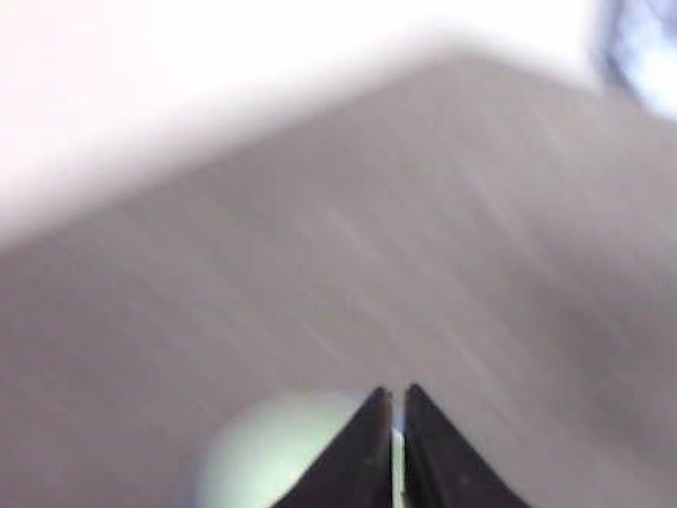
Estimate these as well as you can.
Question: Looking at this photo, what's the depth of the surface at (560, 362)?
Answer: 61 cm

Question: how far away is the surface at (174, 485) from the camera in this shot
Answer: 52 cm

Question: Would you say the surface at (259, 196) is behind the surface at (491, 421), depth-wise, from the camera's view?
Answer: Yes

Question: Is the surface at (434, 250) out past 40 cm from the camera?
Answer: Yes

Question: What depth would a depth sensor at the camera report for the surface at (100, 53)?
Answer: 74 cm

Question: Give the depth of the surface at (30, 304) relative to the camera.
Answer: 69 cm

